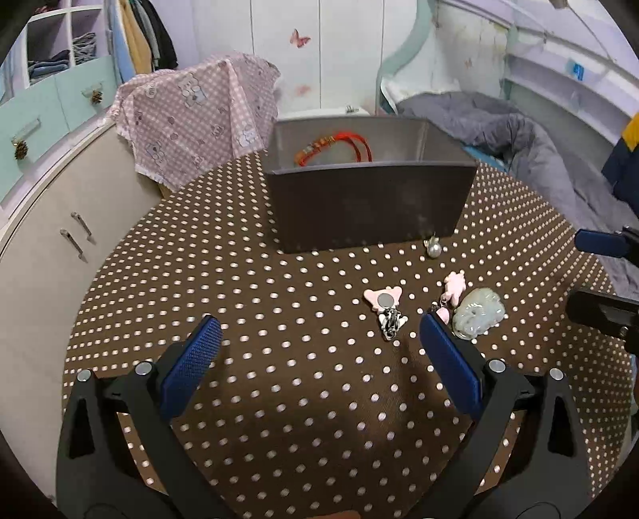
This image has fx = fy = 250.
How far is the point at column 181, row 165 from me, looking through this camera in centimetres? Digits only. -> 80.9
Of the point at column 359, row 183 and the point at column 269, row 43, which is a longer way from the camera? -> point at column 269, row 43
The point at column 341, row 222 or the point at column 395, row 113: which one is farther away from the camera? -> point at column 395, row 113
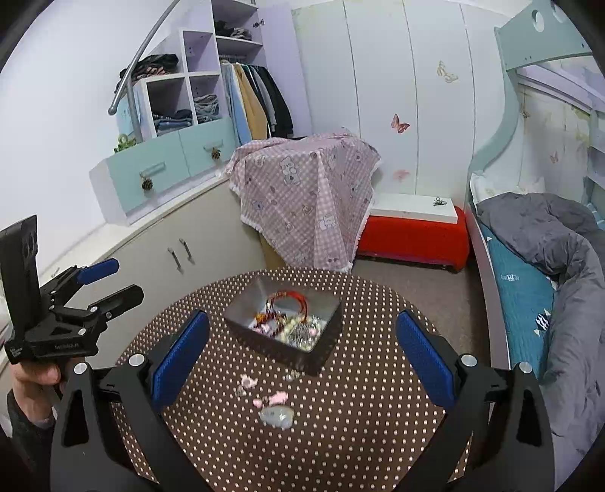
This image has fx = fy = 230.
How far is the point at column 486, row 273 from me, looking through this camera in centimetres? Digits only. -> 81.3
Of the point at column 491, row 340 and the point at column 483, row 228, which is a longer way from the camera? -> point at column 483, row 228
The point at column 293, row 413 or the point at column 222, row 257: which one is farther away from the camera? -> point at column 222, row 257
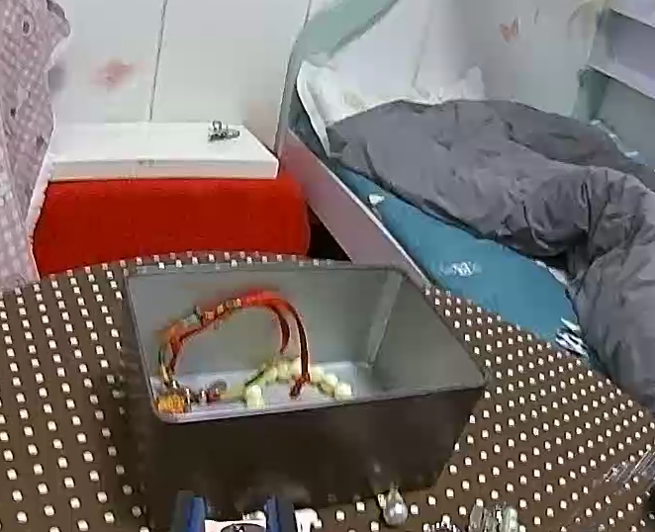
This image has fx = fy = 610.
How far is the point at column 635, row 505 from me, looking through this camera in centimetres? Digits only. -> 30.2
Of the point at column 110, row 444 and the point at column 349, row 53, which is a longer way from the camera? -> point at column 349, row 53
The point at column 165, row 50 or the point at column 643, row 2: which one is farther away from the camera? -> point at column 643, row 2
